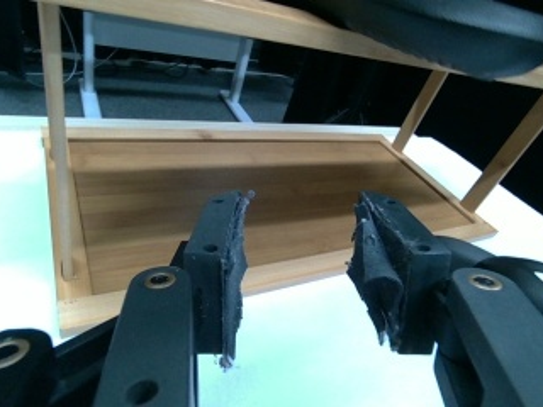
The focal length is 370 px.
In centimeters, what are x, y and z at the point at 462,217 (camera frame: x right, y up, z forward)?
(23.6, -1.8, 45.5)

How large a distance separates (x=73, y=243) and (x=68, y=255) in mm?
38

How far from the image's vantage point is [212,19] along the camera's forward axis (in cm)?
13.3

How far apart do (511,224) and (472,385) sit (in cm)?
51.6

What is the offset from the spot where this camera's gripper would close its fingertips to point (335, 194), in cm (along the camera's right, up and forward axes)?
(6.2, 1.8, 30.1)

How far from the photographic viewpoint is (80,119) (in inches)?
15.82

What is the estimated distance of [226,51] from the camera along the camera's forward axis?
1.885 metres

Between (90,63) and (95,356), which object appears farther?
(90,63)

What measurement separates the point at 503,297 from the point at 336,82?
169.3 centimetres

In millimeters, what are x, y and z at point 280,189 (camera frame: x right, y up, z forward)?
(10, 15, 392)

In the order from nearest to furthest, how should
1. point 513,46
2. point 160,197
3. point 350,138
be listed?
1. point 513,46
2. point 160,197
3. point 350,138

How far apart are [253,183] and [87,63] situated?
5.121 feet

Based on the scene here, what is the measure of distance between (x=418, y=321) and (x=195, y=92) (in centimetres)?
217.5

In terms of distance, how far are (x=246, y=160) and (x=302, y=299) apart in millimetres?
186

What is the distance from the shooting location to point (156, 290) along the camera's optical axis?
2.63 inches

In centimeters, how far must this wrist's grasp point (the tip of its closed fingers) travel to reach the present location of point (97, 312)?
16.8

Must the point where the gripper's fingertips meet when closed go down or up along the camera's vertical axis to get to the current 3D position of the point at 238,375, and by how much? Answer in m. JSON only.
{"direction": "down", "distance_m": 0.099}

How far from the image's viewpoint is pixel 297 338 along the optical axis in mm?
260

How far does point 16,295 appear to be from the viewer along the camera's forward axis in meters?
0.225

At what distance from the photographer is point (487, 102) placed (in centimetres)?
116.0

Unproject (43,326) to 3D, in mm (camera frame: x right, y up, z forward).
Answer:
(-135, -73, 216)

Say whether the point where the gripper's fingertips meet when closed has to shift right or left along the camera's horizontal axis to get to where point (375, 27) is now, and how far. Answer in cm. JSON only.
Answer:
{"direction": "right", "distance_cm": 3.2}

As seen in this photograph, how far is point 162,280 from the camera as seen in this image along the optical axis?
0.232 feet

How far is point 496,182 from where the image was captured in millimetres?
432

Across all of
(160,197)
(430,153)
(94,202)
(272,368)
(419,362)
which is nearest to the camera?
(272,368)

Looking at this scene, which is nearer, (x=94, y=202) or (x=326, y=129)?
(x=94, y=202)

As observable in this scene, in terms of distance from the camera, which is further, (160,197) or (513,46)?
(160,197)
